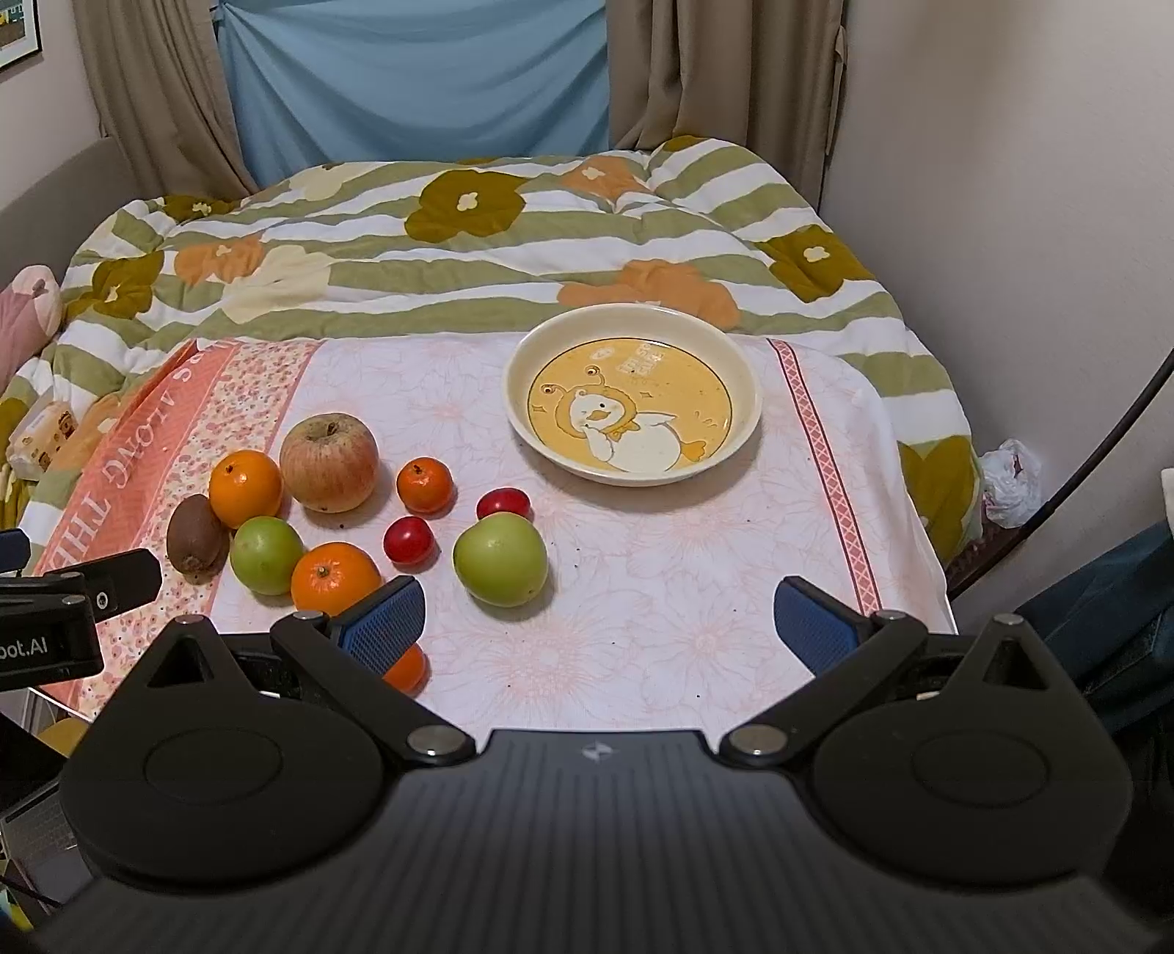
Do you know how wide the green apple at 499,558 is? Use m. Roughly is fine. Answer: approx. 0.05m
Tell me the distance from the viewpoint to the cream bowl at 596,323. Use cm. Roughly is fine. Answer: approx. 47cm
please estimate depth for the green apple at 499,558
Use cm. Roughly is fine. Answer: approx. 30cm
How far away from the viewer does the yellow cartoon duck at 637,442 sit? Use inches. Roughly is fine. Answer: approx. 16in
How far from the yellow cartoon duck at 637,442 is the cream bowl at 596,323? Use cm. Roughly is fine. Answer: approx. 13cm
